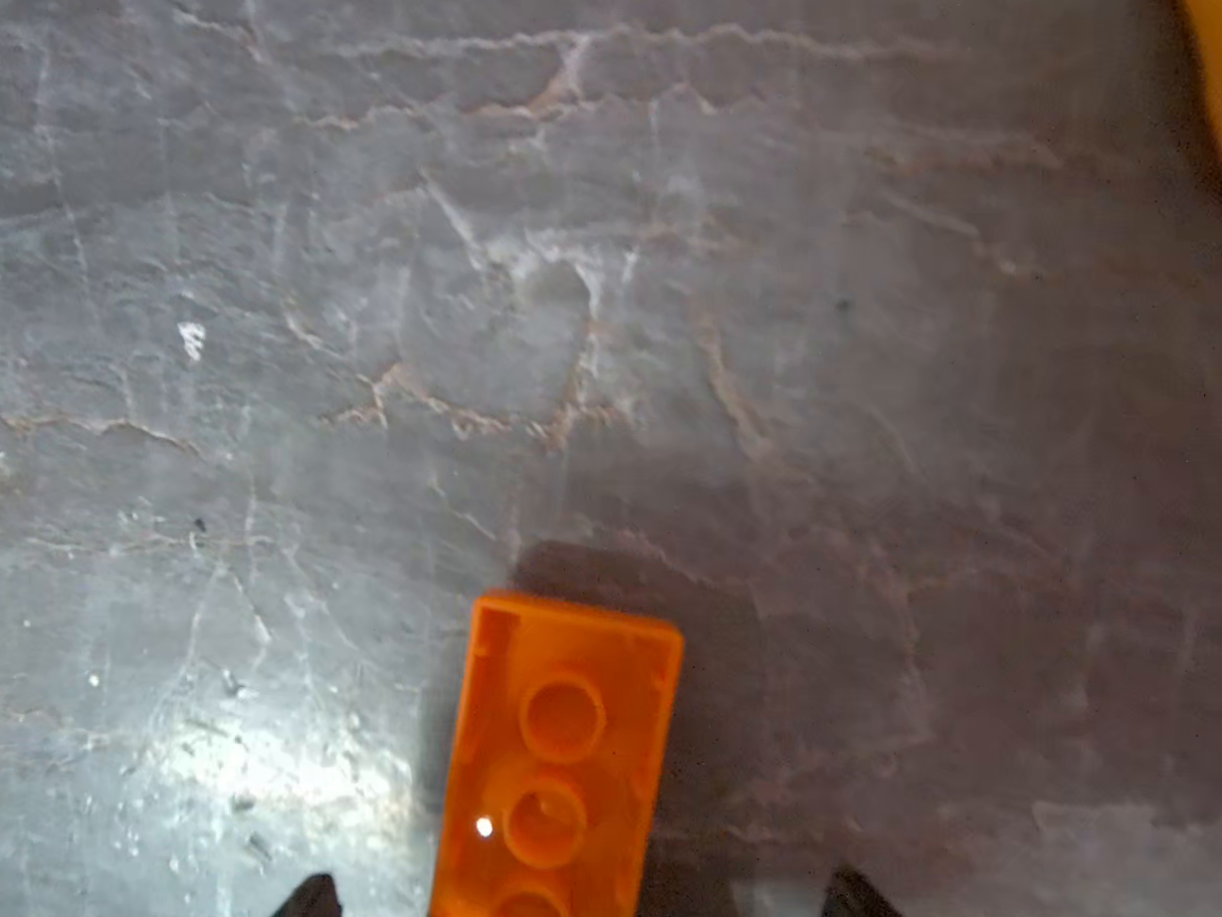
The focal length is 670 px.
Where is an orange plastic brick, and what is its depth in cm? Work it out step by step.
Pixel: (568, 669)
Opposite edges: (446, 803), (645, 839)
Size in the image = sqrt((645 - 446)^2 + (839 - 803)^2) = 202 px
Real size ≈ 3.1 cm
Depth = focal length * real size / size in the image = 670 * 3.1 / 202 = 10.3 cm
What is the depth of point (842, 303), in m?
0.11
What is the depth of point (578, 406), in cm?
11.2
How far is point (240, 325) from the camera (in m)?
0.11
